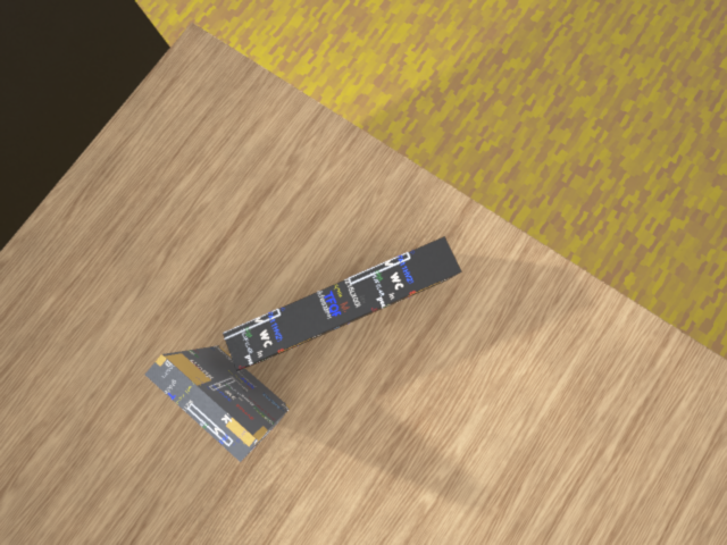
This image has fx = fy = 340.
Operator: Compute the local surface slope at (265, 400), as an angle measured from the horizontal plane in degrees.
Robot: 90°
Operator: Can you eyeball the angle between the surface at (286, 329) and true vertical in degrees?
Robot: 90°
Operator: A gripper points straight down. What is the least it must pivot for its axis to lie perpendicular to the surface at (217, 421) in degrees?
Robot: 0°
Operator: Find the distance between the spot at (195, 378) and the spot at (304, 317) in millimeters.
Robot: 103 millimetres
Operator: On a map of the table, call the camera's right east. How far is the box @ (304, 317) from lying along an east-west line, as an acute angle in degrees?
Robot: 24°
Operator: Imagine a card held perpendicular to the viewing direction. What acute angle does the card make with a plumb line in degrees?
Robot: 82°
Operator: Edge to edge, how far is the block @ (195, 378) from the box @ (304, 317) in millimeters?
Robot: 16 millimetres
